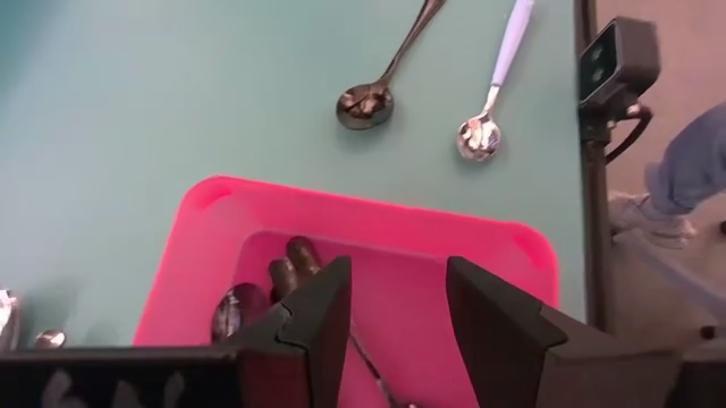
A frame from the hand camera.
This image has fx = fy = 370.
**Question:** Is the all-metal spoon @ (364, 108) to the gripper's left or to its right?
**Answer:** left

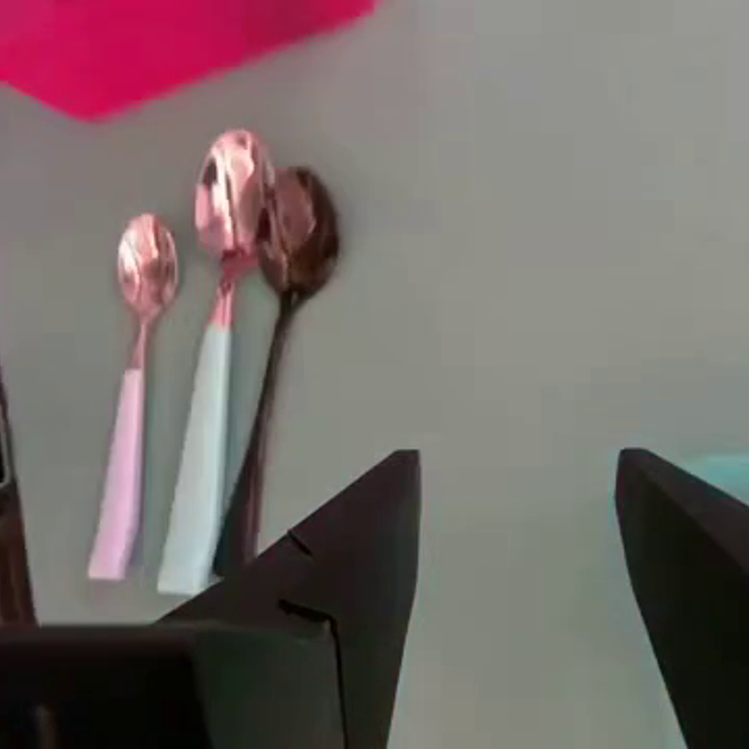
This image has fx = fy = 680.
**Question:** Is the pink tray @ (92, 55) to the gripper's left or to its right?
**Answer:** left

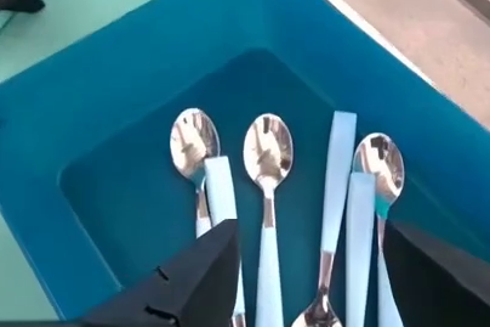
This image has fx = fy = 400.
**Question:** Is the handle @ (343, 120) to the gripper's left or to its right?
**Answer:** right

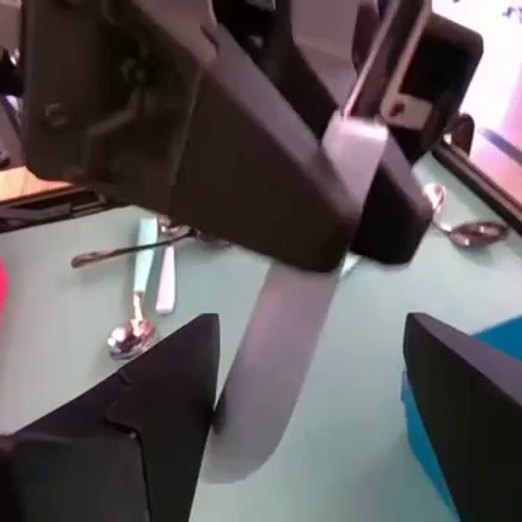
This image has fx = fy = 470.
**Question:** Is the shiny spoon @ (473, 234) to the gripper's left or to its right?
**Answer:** right

